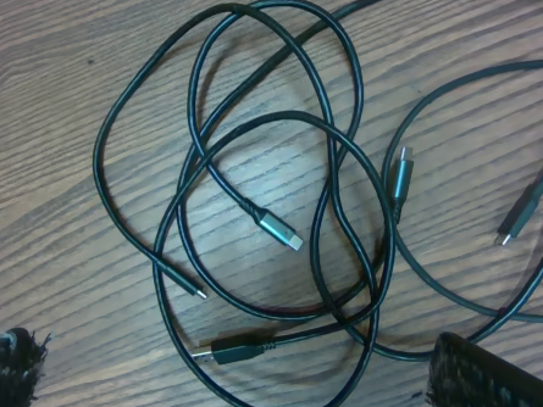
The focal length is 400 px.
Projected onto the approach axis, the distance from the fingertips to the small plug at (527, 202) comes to 5.0 inches.
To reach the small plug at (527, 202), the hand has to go right.
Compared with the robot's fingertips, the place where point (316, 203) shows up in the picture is higher.
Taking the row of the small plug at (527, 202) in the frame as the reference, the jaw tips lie below it.
